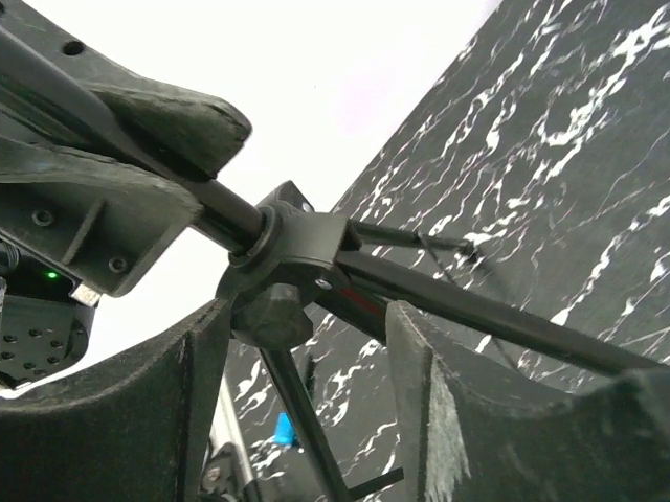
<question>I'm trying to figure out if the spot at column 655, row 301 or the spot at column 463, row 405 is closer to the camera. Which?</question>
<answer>The spot at column 463, row 405.</answer>
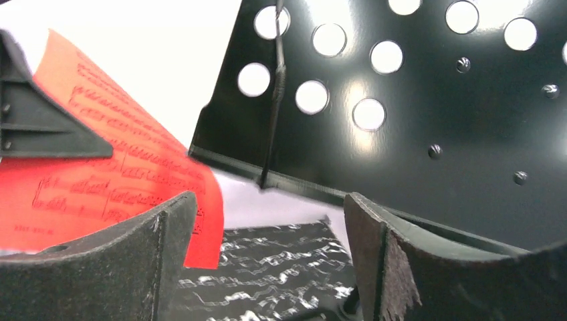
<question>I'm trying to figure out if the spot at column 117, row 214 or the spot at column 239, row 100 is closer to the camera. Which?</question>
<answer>The spot at column 239, row 100.</answer>
